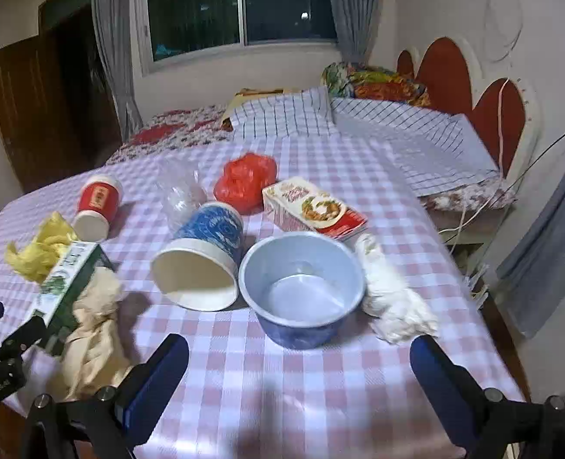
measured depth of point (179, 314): 8.1in
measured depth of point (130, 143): 54.0in
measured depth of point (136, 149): 50.2in
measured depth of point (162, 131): 57.9in
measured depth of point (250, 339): 7.3in
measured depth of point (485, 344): 6.4in
